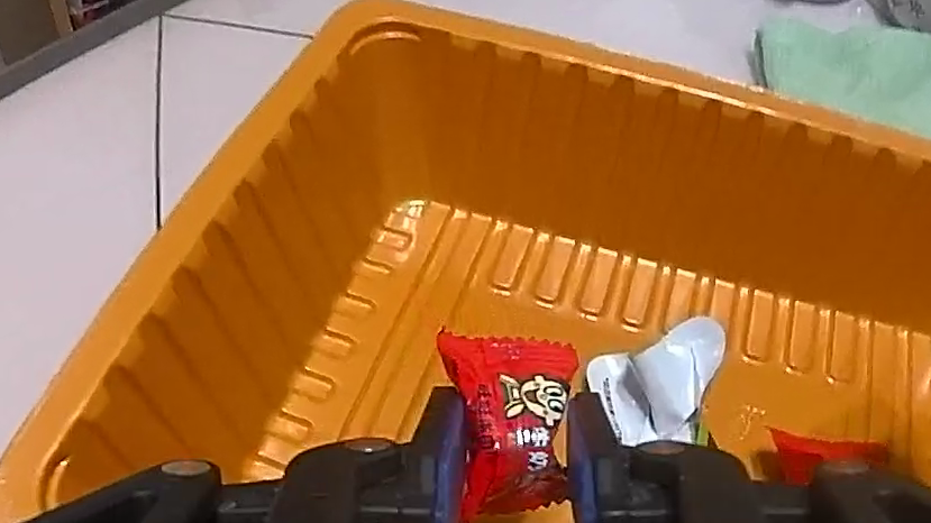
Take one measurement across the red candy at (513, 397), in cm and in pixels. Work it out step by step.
Real span: about 3.5 cm
Endpoints: (504, 335), (530, 511)
Span in the image = sqrt((530 - 504)^2 + (511 - 335)^2) = 178 px
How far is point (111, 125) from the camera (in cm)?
32.6
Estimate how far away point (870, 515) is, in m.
0.081
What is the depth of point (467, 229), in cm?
30.2
